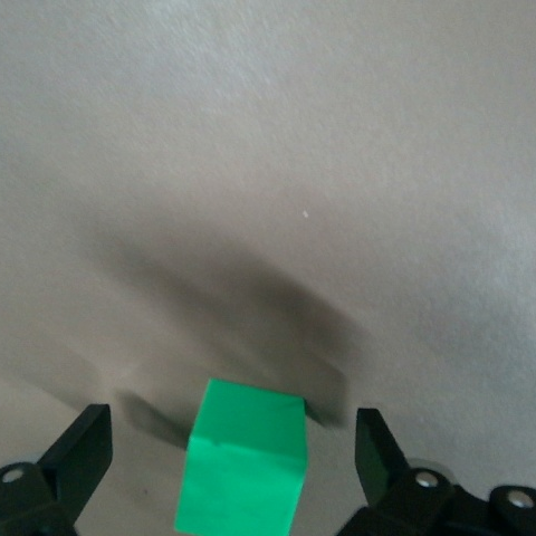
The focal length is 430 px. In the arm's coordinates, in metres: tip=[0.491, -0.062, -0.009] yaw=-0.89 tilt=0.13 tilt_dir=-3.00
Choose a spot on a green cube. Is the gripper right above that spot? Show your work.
Green cube: pixel (247, 460)
Where the gripper would land: (234, 436)
Offset right in the picture: about 0.010 m
Offset up in the picture: about 0.022 m, after correcting for the viewing angle (in raw pixels, the point is below the landing spot)
Picture right, in the arm's axes = (cos(yaw), sin(yaw)) = (cos(-0.89), sin(-0.89)) = (0.629, -0.777)
Picture up, in the arm's axes = (-sin(yaw), cos(yaw)) = (0.777, 0.629)
Move = offset right * picture right + offset up * picture up = 0.010 * (0.629, -0.777) + 0.022 * (0.777, 0.629) = (0.023, 0.006) m
New position = tip + move = (0.491, -0.062) + (0.023, 0.006) = (0.514, -0.056) m
Length of the move = sqrt(0.023^2 + 0.006^2) = 0.024 m
Lined up (within 0.02 m)? 0.024 >= 0.02, so no
